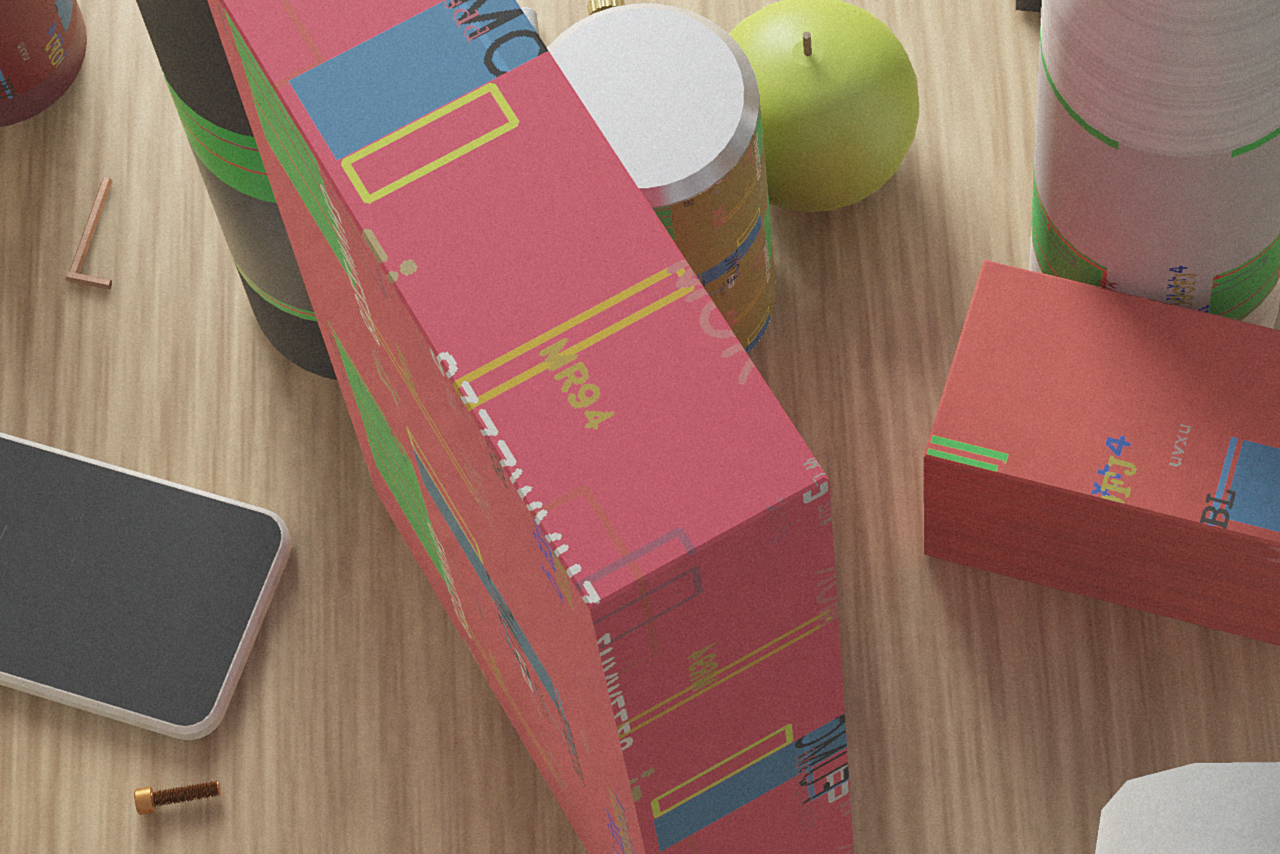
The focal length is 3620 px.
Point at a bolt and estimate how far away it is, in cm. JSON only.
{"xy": [173, 795], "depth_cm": 105.1}
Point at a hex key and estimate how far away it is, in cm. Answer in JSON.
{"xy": [87, 239], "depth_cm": 113.6}
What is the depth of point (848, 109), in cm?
107.5
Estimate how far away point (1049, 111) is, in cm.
98.1
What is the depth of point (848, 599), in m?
1.068
